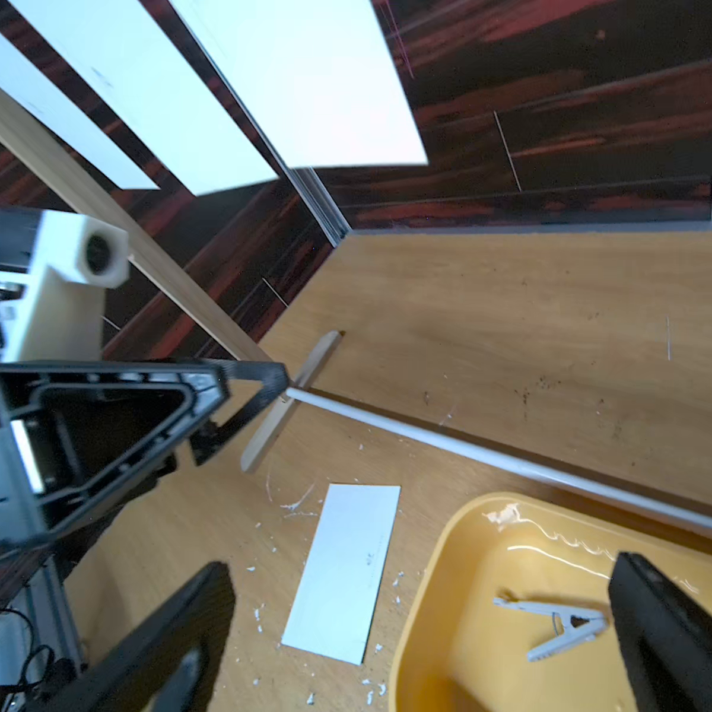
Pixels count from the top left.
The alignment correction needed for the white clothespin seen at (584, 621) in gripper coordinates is 4.5in right and 7.4in down.
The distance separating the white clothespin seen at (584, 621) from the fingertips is 9.7in.
